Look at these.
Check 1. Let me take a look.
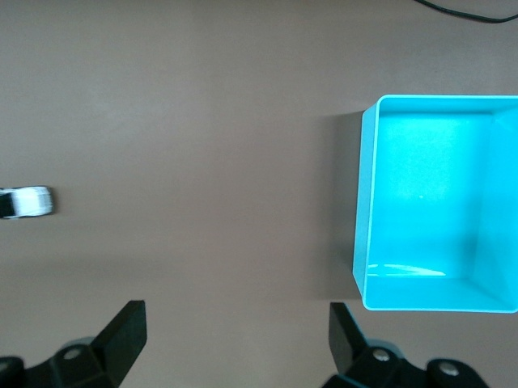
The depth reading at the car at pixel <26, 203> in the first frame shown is 543 mm.
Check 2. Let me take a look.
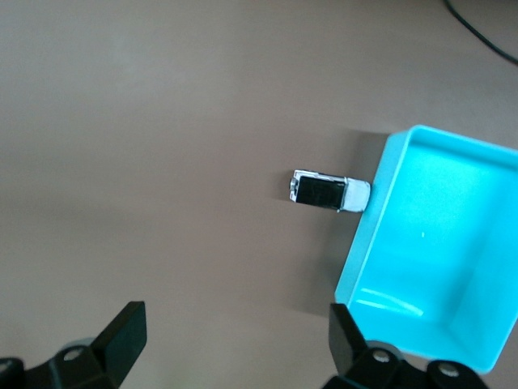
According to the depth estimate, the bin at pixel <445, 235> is 531 mm from the camera.
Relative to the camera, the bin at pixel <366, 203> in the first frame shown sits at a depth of 489 mm.
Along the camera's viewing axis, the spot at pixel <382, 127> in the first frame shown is 540 mm out.
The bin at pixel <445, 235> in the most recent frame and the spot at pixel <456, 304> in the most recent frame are 132 mm apart.
